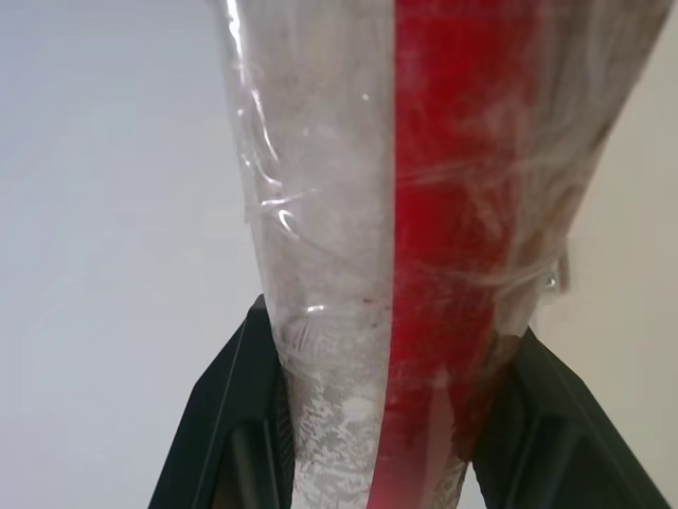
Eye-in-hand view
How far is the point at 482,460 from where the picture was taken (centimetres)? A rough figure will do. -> Somewhere near 7 cm.
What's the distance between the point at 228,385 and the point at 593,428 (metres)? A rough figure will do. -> Looks like 0.06 m.
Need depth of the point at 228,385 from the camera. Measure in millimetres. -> The camera is 64 mm from the point at 228,385.
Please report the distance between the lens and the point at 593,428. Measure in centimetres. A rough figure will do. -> Looks like 6 cm.
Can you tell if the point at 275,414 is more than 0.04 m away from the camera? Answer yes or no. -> Yes.
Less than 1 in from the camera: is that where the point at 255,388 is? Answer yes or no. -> No.
